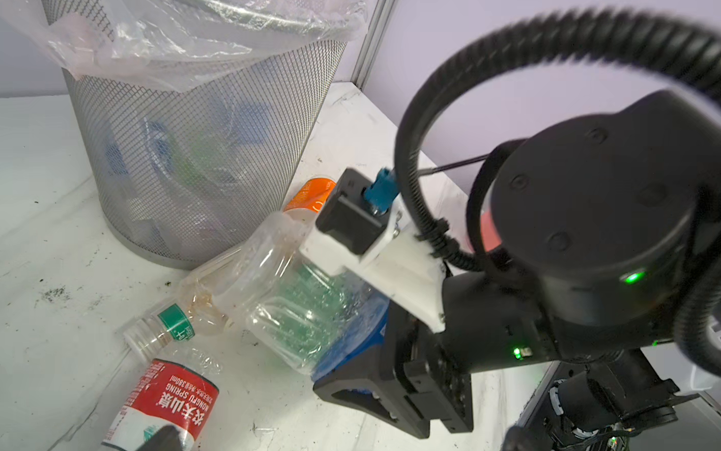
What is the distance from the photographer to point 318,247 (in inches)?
7.14

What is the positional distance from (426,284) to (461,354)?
48 mm

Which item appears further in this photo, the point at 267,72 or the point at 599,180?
the point at 267,72

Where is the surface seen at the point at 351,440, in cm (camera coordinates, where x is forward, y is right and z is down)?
(34.1, -1.0, 20.8)

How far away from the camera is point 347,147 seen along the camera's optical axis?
0.698 metres

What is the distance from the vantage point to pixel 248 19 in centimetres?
21.0

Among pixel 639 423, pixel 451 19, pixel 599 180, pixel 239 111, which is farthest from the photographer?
pixel 451 19

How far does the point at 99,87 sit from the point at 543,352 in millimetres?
334

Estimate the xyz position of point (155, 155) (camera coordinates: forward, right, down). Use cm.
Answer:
(28.3, -17.1, -5.3)

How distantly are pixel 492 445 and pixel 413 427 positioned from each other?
0.243 metres

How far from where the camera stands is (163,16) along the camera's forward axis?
19.1cm

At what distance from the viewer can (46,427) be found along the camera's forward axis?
25.4 cm

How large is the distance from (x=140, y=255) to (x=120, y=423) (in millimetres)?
192

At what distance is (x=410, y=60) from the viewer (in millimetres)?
853

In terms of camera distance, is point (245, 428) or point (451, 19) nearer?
point (245, 428)

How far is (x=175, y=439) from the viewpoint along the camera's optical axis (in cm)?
8.5

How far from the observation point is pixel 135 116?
0.845 ft
